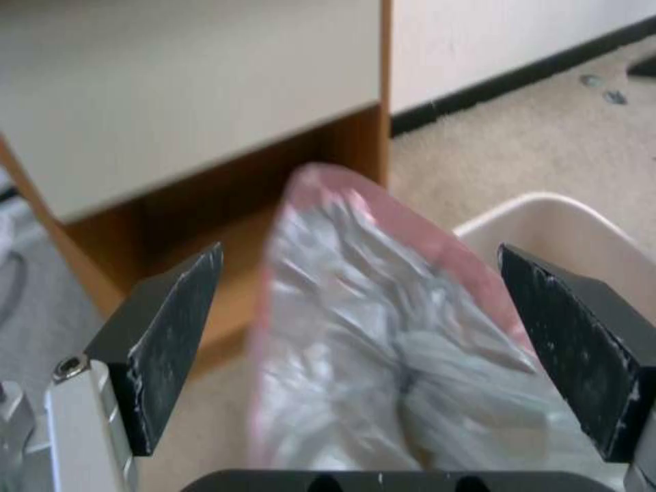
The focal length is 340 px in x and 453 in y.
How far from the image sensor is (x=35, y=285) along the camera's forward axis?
0.686 metres

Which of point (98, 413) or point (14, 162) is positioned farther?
point (14, 162)

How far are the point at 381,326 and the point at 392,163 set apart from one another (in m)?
0.669

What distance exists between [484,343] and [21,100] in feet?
1.242

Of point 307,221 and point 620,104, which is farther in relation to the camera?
point 620,104

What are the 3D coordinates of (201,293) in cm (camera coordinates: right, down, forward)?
(-4.2, 1.2, 11.0)

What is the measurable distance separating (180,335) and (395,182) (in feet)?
2.451

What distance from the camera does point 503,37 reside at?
0.909 meters

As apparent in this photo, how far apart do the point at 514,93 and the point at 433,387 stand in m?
1.038

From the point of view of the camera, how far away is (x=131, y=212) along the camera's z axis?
22.35 inches

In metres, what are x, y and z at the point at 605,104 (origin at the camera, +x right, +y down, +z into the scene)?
(0.787, -0.299, 0.940)

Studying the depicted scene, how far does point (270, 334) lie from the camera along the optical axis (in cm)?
19.5

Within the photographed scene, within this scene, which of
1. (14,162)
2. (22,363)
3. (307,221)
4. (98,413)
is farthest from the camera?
(22,363)

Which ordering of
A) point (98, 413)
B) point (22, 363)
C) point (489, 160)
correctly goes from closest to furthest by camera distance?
point (98, 413) < point (22, 363) < point (489, 160)

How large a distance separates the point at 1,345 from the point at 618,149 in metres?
1.367

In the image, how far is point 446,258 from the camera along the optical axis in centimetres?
24.8

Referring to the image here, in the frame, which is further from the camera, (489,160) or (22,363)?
(489,160)

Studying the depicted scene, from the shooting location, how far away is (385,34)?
0.368 m

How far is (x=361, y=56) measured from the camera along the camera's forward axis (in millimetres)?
372

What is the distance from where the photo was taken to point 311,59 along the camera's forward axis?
13.90 inches

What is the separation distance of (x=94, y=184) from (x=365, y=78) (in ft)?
0.972

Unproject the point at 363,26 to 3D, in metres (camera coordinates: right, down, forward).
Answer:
(0.038, -0.175, 0.356)

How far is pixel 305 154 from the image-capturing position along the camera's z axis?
0.739m
